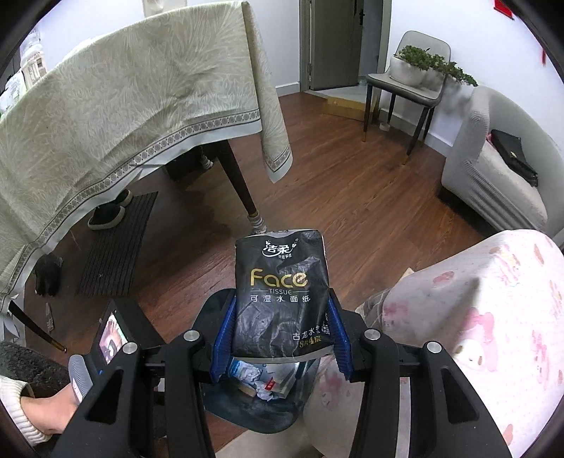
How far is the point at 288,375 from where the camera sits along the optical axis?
1.550 ft

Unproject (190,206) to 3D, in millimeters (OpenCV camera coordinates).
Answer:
(-402, -139, 897)

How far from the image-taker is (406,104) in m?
1.153

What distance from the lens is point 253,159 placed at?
1.082 metres

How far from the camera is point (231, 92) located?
31.4cm

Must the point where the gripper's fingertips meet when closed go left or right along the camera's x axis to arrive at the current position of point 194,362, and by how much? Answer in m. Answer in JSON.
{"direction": "left", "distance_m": 0.032}

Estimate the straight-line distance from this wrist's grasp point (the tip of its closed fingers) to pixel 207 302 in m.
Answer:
0.276

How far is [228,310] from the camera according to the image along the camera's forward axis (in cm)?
9.6

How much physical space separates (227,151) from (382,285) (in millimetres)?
624

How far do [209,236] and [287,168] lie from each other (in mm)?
446

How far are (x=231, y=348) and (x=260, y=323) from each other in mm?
19

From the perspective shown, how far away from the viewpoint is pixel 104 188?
0.901ft

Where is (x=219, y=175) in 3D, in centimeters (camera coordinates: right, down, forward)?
(-30.8, -30.5, 101.1)

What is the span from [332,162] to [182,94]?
2.912 ft

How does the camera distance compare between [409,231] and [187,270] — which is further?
[409,231]

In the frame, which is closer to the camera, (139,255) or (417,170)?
(139,255)

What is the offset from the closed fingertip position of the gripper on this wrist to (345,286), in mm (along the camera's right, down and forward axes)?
(204, 120, 530)

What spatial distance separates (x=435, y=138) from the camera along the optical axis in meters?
1.120

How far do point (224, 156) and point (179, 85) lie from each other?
0.875 ft

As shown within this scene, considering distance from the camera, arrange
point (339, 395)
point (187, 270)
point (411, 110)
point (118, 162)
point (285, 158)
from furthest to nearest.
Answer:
1. point (411, 110)
2. point (187, 270)
3. point (285, 158)
4. point (118, 162)
5. point (339, 395)

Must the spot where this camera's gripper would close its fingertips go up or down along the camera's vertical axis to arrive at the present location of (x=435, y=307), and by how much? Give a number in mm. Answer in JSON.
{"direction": "down", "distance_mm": 32}

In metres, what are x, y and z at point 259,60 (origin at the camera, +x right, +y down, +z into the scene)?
(-0.041, -0.324, 0.296)

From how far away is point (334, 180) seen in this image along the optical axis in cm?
96.1

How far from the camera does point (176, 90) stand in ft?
0.887

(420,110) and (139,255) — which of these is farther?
(420,110)

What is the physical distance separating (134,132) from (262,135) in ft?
0.873

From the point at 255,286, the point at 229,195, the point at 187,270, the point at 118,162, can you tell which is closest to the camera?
the point at 255,286
